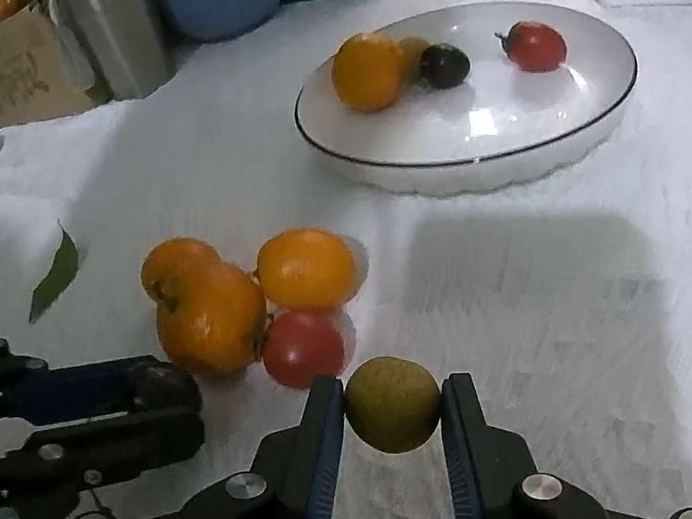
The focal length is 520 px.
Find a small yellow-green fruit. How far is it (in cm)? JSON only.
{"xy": [391, 403], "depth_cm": 11.3}
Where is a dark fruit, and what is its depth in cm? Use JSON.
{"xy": [444, 64], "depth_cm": 26.7}
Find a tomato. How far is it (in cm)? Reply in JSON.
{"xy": [536, 46], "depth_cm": 25.6}
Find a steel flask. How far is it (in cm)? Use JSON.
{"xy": [111, 21], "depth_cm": 36.4}
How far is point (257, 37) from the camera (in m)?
0.450
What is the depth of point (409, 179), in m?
0.206
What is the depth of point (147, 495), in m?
0.155
